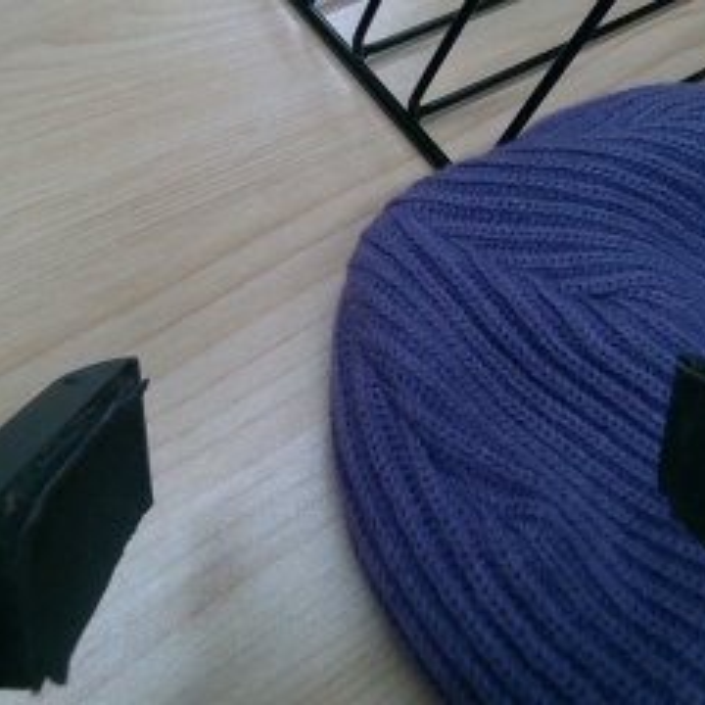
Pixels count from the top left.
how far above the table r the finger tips The drop is 0.043 m.
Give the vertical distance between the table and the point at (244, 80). Its height is 0.000 m.
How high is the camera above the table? It's 0.149 m up.
